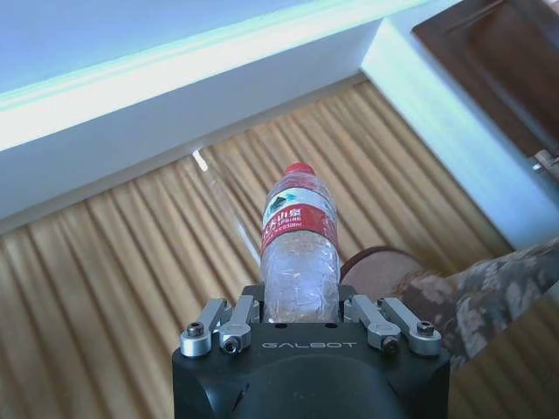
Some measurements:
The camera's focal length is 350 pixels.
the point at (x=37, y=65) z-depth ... 152 cm
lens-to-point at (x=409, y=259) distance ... 184 cm
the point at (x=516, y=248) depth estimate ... 219 cm
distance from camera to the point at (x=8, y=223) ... 204 cm
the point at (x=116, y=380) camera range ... 192 cm
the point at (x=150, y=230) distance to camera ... 227 cm
